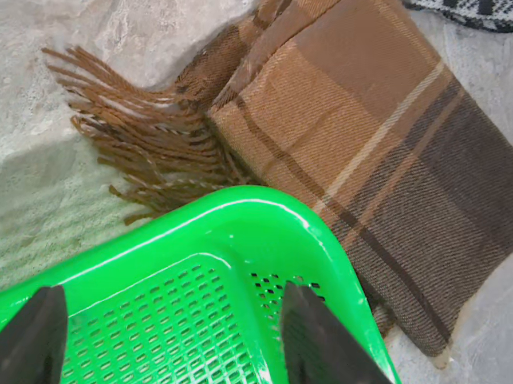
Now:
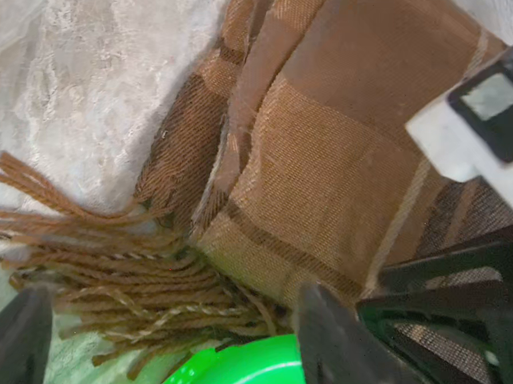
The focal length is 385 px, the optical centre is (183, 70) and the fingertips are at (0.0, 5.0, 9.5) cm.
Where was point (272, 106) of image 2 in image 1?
[282, 57]
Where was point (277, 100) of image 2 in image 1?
[287, 55]
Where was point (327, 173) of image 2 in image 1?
[311, 110]
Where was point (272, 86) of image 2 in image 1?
[285, 44]
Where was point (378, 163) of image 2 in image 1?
[349, 116]
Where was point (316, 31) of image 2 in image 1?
[324, 22]
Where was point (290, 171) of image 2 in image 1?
[286, 99]
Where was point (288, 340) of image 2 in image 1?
[259, 189]
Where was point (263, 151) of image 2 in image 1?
[269, 79]
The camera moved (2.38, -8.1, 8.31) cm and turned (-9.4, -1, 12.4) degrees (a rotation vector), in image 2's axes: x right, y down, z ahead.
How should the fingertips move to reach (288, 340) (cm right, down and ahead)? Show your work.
In image 1: (259, 189)
Lens distortion: small
Corrected for the turn = (259, 189) rotated by (9.4, 1, -12.4) degrees = (280, 104)
Disparity in y = 104 − 340 = -236 px
Pixels from centre = 104 − 70 = 34 px
Depth = (focal length × move down − pixels from centre × move ahead) / disparity = (385 × (-8.1) − 34 × 8.31) / (-236) = (-3118.5 − 282.54) / (-236) = -3401.04 / (-236) = 14.4 cm
Right of the camera ≈ 4.0 cm
Down from the camera ≈ 9.5 cm
Offset = (right, down, depth) − fingertips = (4.0, 9.5, 14.4) − (0.0, 5.0, 9.5) = (4.0, 4.5, 4.9) cm
Would the fingertips close on that exact spot? no
